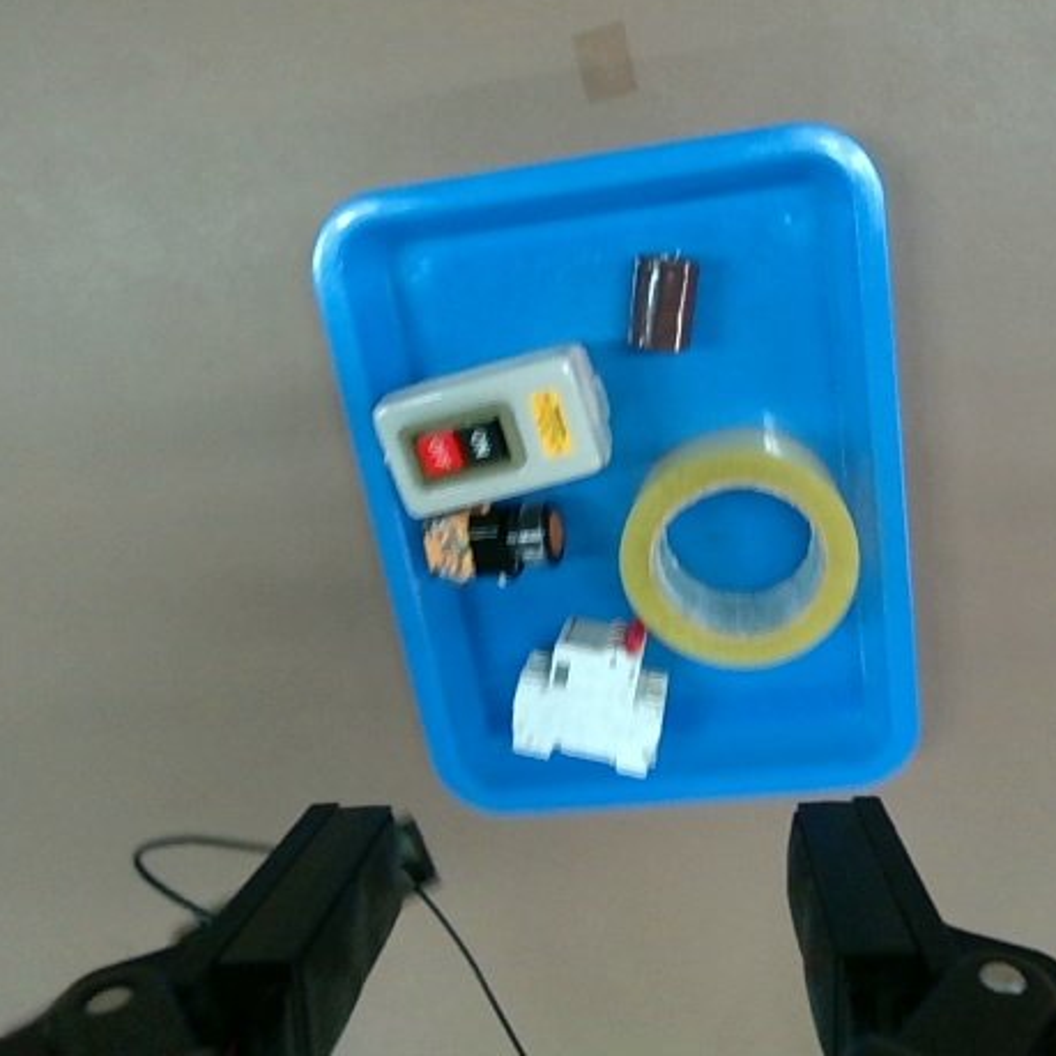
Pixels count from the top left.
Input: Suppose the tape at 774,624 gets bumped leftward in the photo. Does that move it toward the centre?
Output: yes
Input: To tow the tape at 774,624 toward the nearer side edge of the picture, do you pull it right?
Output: yes
